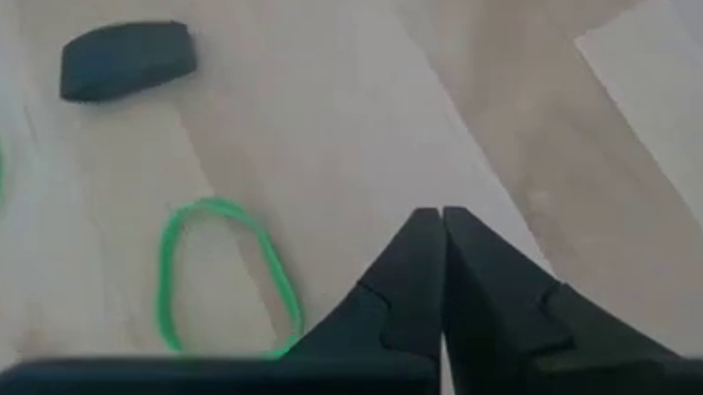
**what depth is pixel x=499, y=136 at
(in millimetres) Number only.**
208

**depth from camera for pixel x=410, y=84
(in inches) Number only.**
8.6

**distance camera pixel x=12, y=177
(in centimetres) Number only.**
24.6

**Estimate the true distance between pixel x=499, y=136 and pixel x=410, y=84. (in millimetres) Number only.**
38

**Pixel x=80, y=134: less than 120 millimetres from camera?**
no

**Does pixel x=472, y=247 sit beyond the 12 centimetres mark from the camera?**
no

